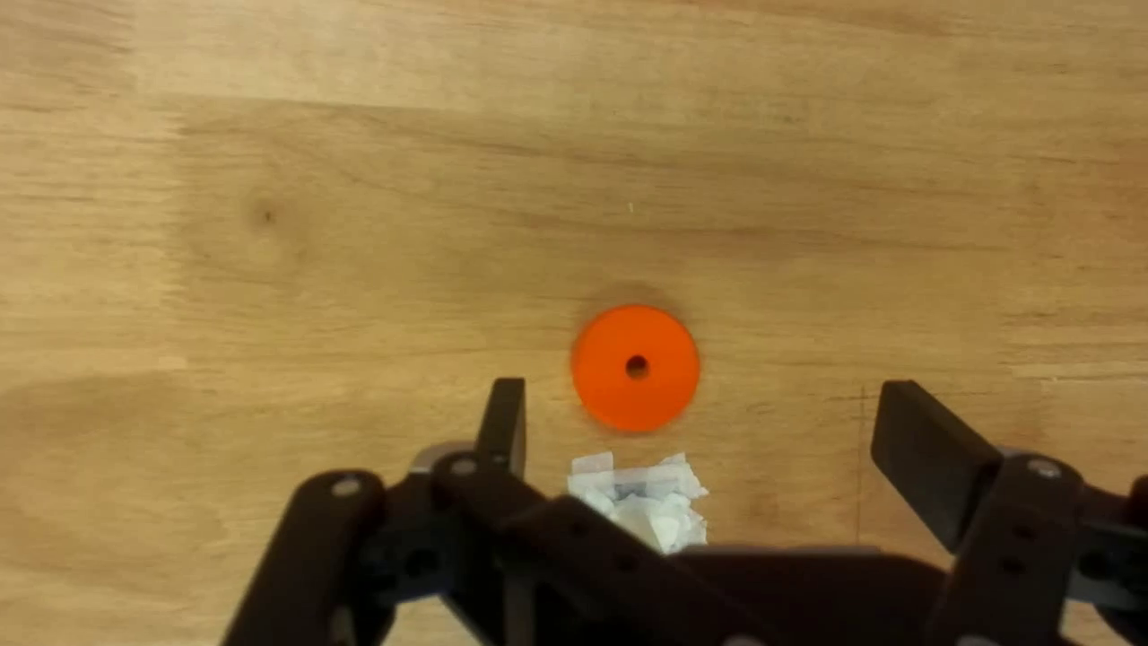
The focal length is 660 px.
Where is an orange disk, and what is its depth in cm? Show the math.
Location: (635, 369)
Edges: (607, 310), (664, 424)
Apparent size = sqrt((664 - 607)^2 + (424 - 310)^2) = 127 px
True size ≈ 3.7 cm
Distance from the camera = focal length * true size / apparent size = 660 * 3.7 / 127 = 19.2 cm
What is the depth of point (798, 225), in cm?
20.4
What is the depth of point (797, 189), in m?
0.204
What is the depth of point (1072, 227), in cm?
21.6
